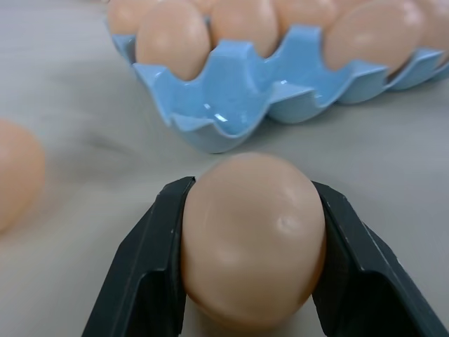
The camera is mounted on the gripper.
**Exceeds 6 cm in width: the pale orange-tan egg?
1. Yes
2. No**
2

